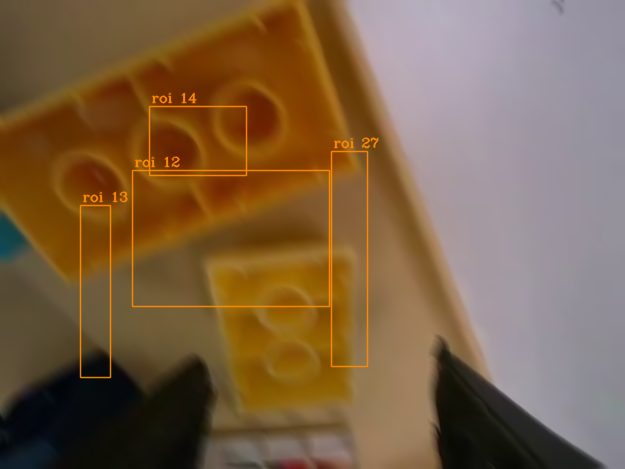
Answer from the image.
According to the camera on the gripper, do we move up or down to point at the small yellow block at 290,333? up
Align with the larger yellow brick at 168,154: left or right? left
